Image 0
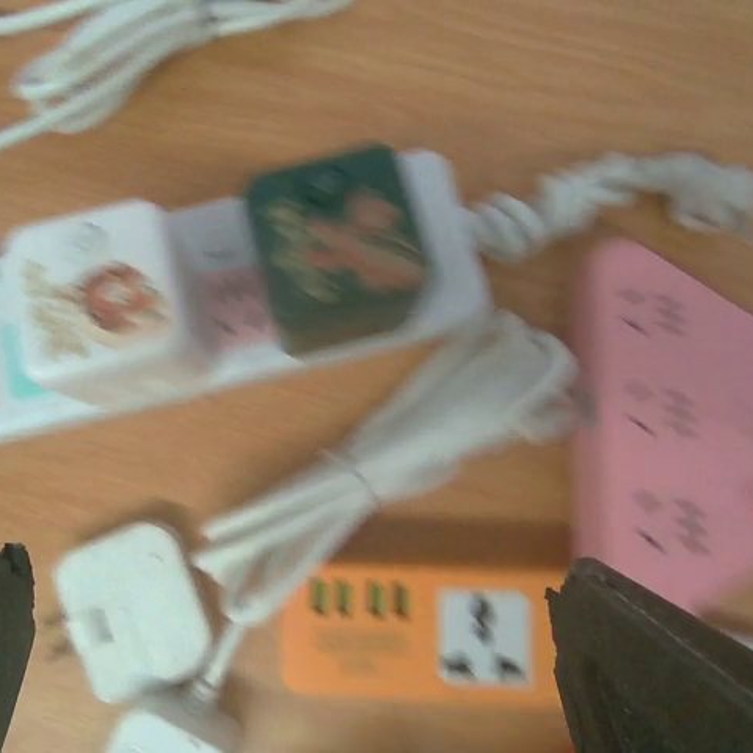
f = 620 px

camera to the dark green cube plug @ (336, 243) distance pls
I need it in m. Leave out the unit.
0.202
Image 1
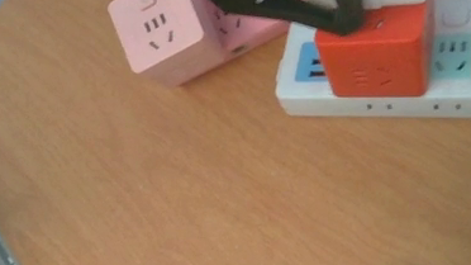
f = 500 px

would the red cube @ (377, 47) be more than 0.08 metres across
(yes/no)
No
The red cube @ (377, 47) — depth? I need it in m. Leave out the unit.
0.272
